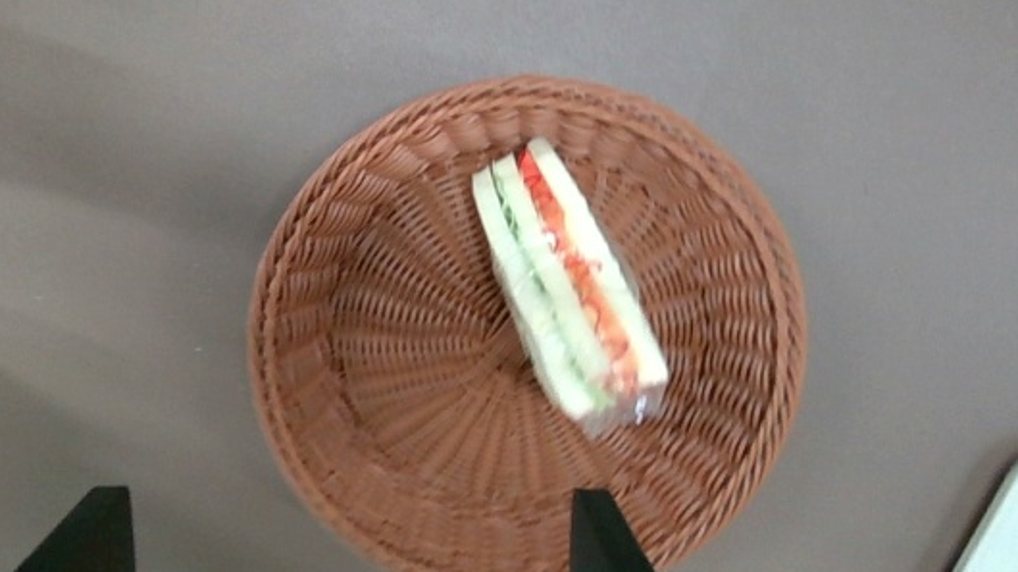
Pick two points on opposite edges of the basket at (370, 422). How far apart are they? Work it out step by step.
Physical size ≈ 29.1 cm
Edge pixels: (265, 426), (791, 250)
Apparent size = √((791 - 265)² + (426 - 250)²) = 555 px
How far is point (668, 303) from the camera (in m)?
0.42
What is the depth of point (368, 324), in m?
0.44
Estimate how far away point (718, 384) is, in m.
0.42
